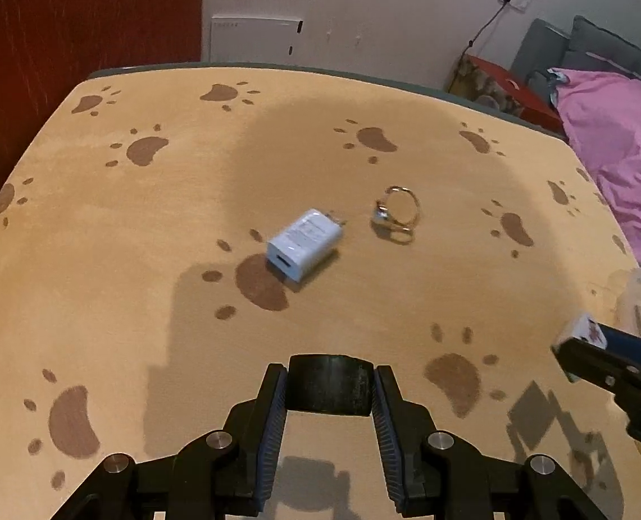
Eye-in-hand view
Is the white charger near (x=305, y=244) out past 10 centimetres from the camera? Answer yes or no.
Yes
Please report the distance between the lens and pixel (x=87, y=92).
32.6 centimetres
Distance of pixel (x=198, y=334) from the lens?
19.5 centimetres
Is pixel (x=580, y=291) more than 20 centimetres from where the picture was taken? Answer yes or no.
Yes
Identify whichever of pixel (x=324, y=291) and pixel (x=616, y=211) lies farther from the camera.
Pixel (x=616, y=211)
